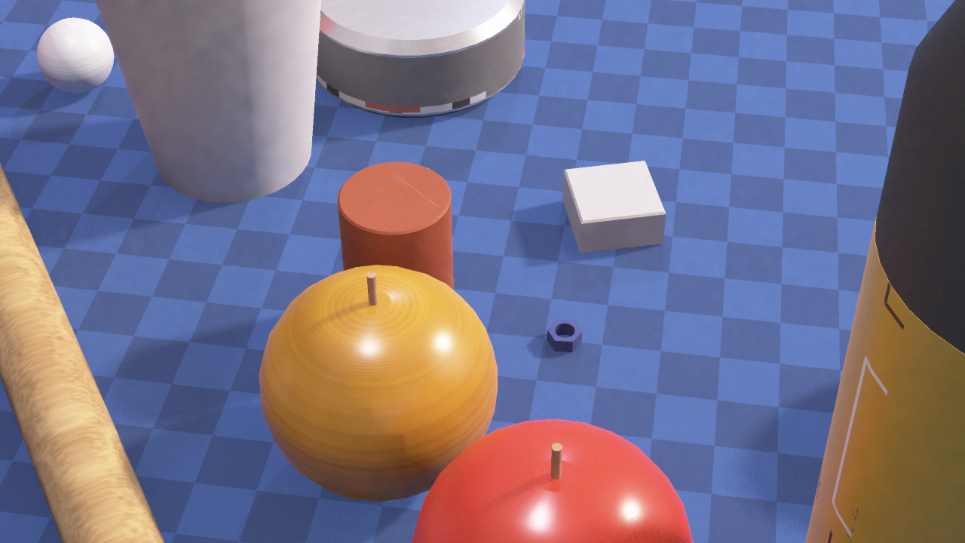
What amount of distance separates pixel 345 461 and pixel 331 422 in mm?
12

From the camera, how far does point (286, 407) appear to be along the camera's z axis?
413 mm

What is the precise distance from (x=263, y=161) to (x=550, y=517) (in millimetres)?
220

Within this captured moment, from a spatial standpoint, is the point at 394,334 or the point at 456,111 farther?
the point at 456,111

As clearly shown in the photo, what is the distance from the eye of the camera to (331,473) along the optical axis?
416 mm

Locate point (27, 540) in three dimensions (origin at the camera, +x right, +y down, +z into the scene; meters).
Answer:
(-0.128, 0.076, 0.435)

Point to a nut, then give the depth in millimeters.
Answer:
(564,329), 493 millimeters

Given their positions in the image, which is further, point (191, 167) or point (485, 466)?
point (191, 167)

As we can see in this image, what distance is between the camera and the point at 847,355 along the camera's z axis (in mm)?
328

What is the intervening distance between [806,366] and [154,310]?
210mm

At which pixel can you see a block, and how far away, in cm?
(613, 207), 51.9 cm

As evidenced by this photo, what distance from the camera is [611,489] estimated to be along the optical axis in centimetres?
36.5

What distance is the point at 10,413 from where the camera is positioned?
0.47m

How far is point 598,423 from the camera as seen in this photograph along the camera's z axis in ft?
1.53

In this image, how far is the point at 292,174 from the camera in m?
0.55

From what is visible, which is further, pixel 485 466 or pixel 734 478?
pixel 734 478

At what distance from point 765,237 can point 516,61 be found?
4.89 inches

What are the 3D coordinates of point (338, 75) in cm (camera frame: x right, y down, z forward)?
(-5.4, -7.3, 57.5)

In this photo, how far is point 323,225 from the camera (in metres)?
0.54
